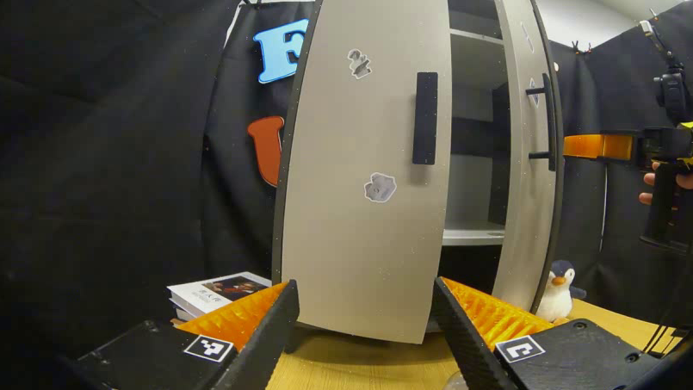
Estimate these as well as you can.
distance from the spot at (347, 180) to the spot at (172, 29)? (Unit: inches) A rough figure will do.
roughly 35 inches
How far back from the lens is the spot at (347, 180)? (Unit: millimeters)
roughly 417 millimeters
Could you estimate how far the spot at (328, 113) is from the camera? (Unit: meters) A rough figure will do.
roughly 0.43 meters
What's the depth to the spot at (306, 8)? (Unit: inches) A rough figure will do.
roughly 39 inches
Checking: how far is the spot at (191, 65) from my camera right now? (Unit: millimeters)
roughly 800 millimeters
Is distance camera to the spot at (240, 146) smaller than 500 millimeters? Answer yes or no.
no
